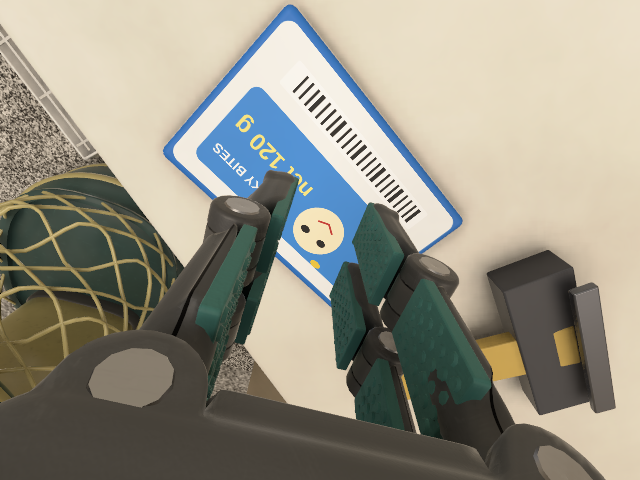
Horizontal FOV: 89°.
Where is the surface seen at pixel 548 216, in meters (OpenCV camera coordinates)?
(0.207, -0.021, 0.294)

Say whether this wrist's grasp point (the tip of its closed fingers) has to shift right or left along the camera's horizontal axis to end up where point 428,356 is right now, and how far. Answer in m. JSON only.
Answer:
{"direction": "right", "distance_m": 0.026}

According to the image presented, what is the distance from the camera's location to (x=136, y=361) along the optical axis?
0.121 ft

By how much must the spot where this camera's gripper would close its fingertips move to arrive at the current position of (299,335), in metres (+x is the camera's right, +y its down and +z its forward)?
(-0.020, 0.096, 0.225)

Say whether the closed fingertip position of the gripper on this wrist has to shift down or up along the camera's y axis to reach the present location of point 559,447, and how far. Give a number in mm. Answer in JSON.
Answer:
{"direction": "down", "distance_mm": 22}

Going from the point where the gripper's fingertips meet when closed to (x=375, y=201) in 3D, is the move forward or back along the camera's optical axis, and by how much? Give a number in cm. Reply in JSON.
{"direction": "forward", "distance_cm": 14.5}

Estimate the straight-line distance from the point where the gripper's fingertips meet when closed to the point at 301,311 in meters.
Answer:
0.223

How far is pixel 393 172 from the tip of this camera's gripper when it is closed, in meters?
0.161

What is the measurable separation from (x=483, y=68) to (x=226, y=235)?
10.16 inches

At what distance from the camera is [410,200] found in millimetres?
274

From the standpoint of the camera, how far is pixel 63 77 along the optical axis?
0.815 feet

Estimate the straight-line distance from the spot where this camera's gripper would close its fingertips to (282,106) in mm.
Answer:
160

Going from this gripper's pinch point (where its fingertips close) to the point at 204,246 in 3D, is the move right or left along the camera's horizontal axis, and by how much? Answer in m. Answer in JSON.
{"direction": "left", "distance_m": 0.024}

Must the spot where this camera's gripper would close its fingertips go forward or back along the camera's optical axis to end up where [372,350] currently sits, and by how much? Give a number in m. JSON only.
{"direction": "back", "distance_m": 0.027}

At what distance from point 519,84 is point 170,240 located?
1.058ft

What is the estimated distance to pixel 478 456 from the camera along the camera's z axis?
4.6 centimetres

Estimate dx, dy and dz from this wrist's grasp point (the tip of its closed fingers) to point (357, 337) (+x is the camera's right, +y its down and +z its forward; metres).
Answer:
(0.015, 0.025, -0.019)

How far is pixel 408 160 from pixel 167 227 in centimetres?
22.2

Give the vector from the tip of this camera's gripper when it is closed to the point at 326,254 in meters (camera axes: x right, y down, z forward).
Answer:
(0.008, 0.005, 0.167)

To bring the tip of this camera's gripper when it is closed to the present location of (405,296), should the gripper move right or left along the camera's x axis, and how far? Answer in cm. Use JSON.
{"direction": "right", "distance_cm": 2.6}
